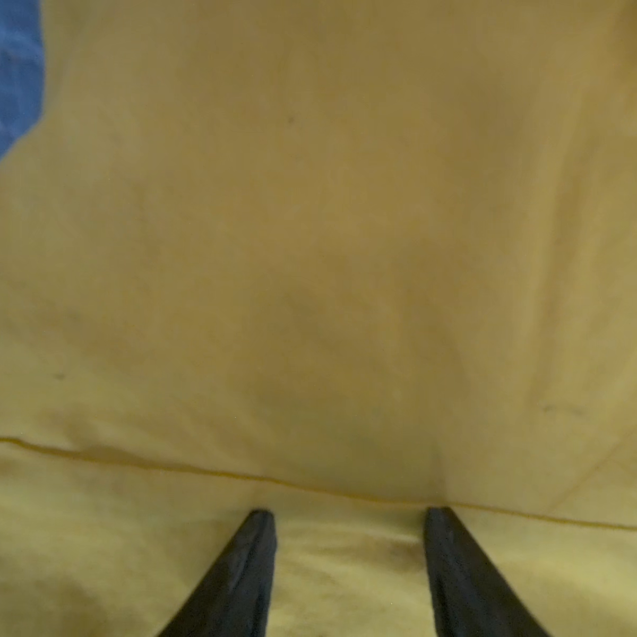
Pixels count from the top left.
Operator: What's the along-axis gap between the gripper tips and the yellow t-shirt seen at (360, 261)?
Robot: 1.8 cm
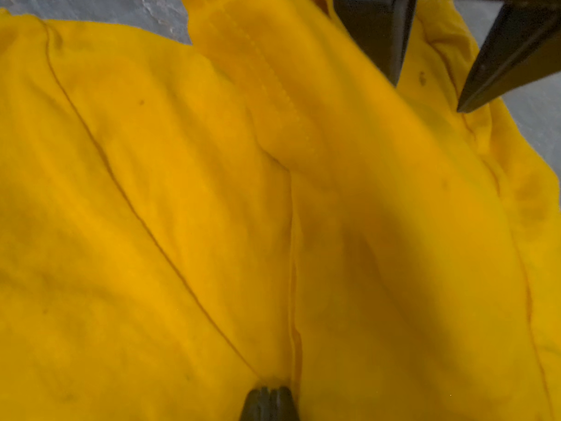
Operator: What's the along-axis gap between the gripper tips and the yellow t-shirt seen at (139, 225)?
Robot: 2.9 cm
